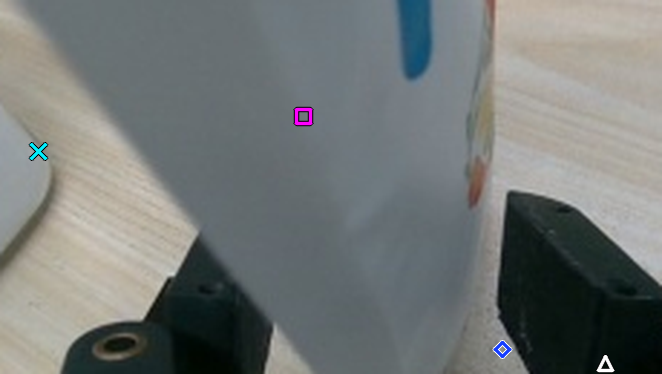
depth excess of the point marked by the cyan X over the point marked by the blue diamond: 43 mm.
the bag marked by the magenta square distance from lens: 36 mm.
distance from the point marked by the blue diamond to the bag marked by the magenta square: 108 mm.
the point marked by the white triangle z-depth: 71 mm.
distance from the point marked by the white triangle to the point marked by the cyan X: 155 mm.
